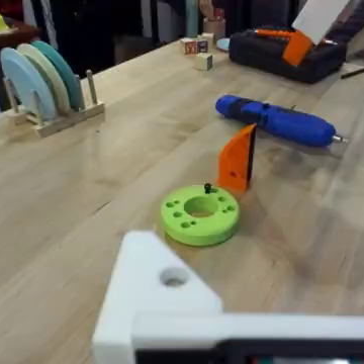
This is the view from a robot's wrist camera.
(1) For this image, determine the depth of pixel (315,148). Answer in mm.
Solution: 556 millimeters
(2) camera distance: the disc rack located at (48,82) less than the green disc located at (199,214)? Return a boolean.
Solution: false
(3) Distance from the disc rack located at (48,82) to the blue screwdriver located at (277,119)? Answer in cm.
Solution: 34.6 centimeters
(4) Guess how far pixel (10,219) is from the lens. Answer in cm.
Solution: 43.7 centimeters
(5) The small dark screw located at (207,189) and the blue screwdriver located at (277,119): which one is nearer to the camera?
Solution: the small dark screw
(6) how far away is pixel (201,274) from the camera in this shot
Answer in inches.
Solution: 14.2 inches
